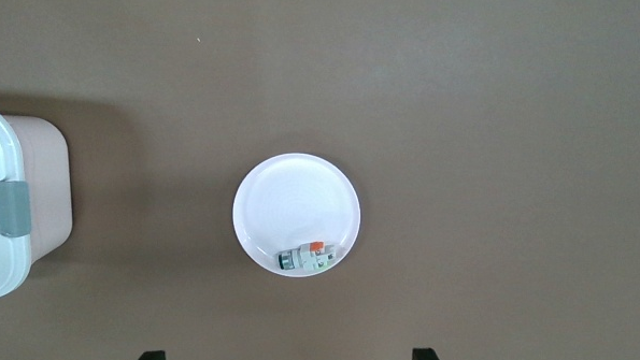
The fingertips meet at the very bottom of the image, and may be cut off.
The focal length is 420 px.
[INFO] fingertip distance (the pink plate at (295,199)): 44.7 centimetres
